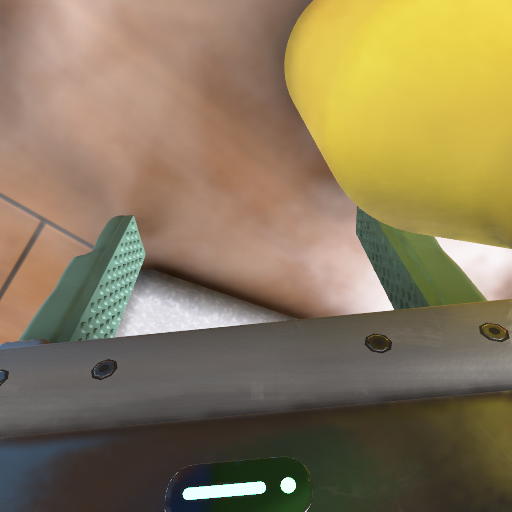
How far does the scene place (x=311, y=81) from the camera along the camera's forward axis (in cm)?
8.7

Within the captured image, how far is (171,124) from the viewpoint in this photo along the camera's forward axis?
0.152 m

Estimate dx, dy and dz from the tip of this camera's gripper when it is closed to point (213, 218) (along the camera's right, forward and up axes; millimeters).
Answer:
(-15, 11, 3)

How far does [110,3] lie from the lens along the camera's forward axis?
0.130 m

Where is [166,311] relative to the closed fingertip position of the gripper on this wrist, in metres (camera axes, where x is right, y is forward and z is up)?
(-0.038, 0.016, -0.039)

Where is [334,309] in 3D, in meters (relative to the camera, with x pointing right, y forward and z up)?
(0.042, 0.206, -0.028)

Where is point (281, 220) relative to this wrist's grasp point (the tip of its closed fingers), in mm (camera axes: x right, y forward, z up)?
(15, 13, 3)

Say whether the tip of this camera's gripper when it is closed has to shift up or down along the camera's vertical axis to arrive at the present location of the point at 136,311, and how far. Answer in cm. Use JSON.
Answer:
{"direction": "down", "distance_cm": 3.9}

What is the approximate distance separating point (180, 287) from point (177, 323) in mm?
18

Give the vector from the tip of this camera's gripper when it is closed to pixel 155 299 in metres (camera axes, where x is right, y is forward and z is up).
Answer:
(-0.042, 0.013, -0.033)

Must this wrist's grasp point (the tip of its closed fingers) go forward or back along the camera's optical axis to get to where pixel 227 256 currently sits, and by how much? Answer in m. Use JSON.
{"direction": "forward", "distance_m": 0.023}

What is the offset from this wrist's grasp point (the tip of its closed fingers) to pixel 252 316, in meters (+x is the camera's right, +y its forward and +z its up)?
(0.002, 0.025, -0.043)

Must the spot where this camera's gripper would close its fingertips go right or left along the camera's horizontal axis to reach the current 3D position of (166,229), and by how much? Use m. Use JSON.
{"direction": "left", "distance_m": 0.037}

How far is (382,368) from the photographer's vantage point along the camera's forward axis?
0.216 feet

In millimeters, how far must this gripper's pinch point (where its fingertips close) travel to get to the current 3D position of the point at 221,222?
17

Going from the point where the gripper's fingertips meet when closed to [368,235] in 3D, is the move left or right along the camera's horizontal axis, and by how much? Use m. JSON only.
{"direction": "right", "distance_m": 0.045}

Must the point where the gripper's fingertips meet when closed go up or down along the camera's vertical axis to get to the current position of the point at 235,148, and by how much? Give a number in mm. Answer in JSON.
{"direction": "up", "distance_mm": 30}

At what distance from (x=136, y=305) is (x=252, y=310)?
0.054 m

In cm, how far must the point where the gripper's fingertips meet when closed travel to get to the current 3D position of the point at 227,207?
1.5
